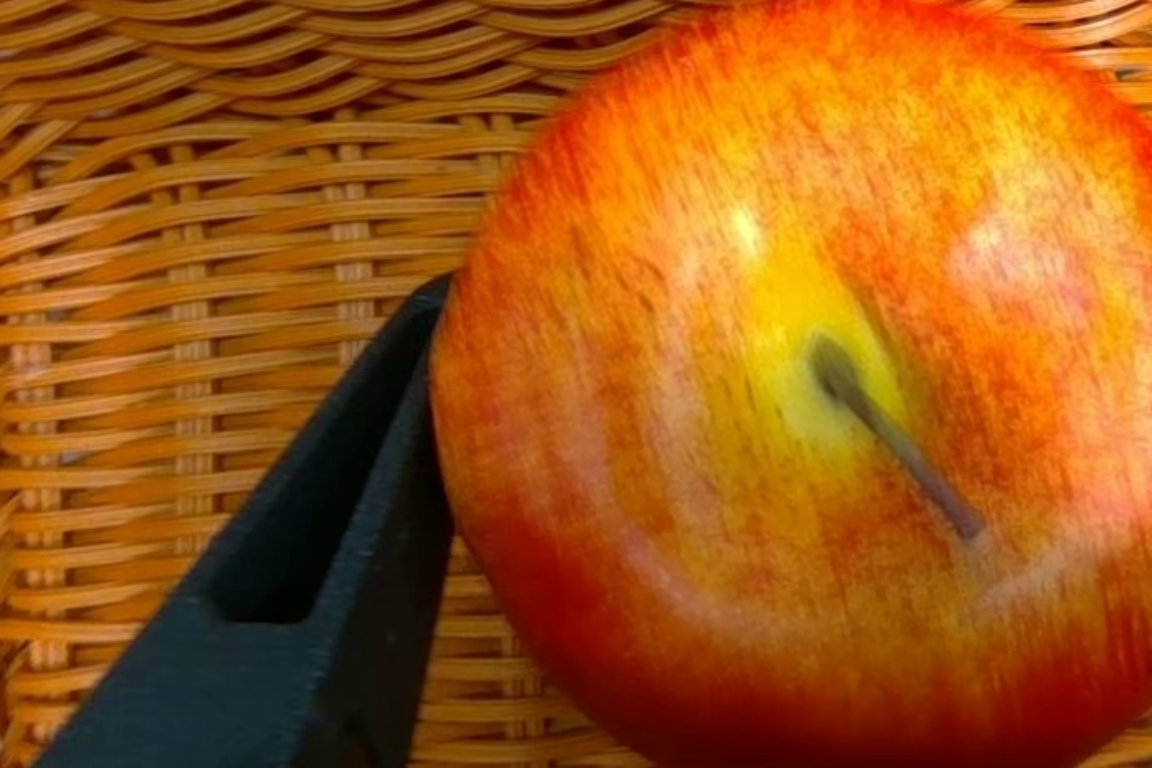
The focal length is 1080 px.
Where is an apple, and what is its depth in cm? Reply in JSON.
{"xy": [850, 397], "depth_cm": 7.5}
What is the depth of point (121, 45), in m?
0.14
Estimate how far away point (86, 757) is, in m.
0.06
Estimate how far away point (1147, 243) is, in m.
0.08
